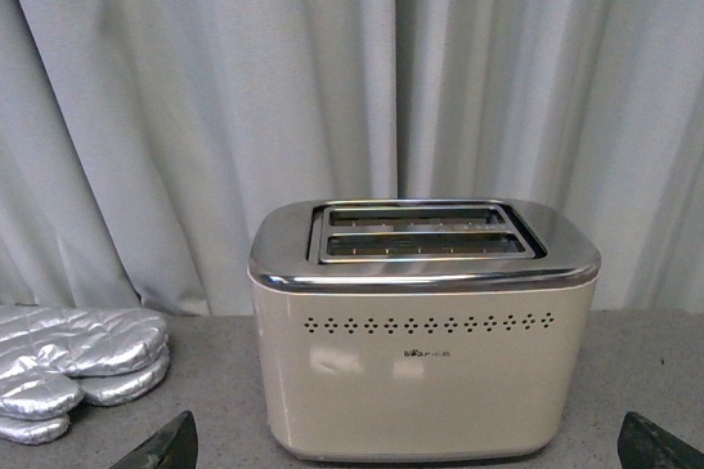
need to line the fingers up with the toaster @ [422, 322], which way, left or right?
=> Right, no doubt.
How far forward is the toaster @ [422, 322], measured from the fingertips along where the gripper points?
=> Roughly 21.8 cm ahead of the tips.
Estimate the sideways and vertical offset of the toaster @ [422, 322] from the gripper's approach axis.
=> Shift 3.6 cm to the right and 11.0 cm down.
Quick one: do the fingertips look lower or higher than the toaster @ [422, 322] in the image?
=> The fingertips are lower in the image.
